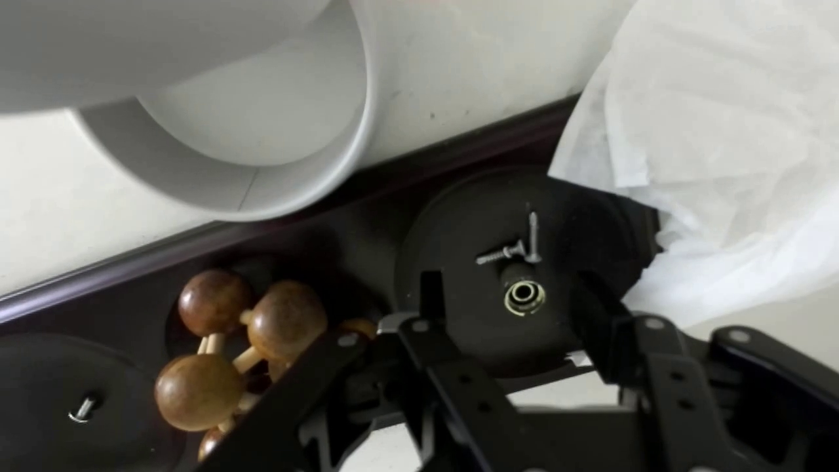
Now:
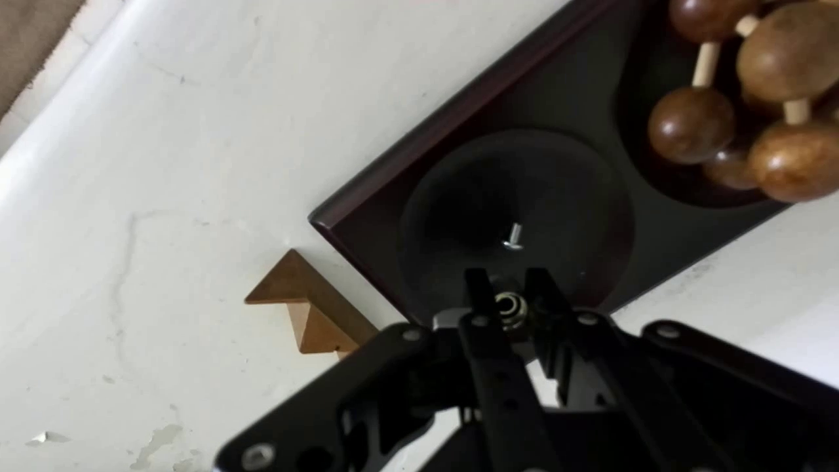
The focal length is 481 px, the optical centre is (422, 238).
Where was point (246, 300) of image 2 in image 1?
out of view
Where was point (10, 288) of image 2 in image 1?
out of view
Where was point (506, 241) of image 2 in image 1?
[73, 415]
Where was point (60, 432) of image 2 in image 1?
out of view
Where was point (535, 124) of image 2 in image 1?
[93, 334]
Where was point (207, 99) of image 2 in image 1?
out of view
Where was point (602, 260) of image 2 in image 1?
[164, 446]
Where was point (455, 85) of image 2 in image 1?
[35, 277]
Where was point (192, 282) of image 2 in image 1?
out of view
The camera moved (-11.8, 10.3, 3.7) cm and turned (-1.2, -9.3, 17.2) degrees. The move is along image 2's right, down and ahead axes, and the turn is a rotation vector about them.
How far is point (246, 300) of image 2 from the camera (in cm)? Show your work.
Same point in image 1: out of view, so can't triangulate
Depth by eye: about 18.3 cm
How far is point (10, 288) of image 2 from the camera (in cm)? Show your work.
Same point in image 1: out of view, so can't triangulate
Depth by eye: about 20.3 cm
